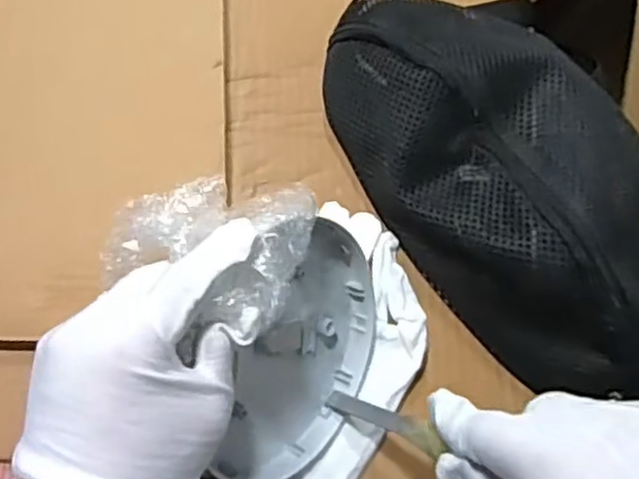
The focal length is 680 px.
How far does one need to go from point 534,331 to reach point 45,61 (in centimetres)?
34.4

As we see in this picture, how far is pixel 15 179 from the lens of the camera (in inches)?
16.40

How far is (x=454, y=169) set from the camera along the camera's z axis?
0.424 metres

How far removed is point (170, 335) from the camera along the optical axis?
0.276m

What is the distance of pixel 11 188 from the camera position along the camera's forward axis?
1.363 feet

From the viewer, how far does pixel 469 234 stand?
1.343 ft

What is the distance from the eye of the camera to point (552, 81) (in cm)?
43.2

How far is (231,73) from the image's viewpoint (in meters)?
0.451

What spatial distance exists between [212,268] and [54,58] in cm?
23.5

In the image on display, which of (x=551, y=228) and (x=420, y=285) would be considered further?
(x=420, y=285)

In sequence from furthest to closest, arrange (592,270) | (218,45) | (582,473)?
(218,45), (592,270), (582,473)

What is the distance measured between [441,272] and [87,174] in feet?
0.753

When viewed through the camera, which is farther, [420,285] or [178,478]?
[420,285]

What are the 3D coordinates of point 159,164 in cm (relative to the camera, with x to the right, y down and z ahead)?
(-10.5, -4.9, 43.3)

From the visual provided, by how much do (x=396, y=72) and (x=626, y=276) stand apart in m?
0.161

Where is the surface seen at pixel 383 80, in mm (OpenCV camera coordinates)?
(37, -99, 426)

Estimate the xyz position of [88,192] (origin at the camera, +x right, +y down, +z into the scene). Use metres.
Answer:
(-0.153, -0.031, 0.433)

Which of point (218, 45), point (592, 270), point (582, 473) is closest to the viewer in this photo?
point (582, 473)

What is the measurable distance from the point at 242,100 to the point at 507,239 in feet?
0.596

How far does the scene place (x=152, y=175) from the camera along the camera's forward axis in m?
0.435

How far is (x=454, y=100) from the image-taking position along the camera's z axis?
1.359ft

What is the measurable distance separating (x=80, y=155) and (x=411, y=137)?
8.30 inches

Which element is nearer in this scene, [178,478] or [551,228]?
[178,478]
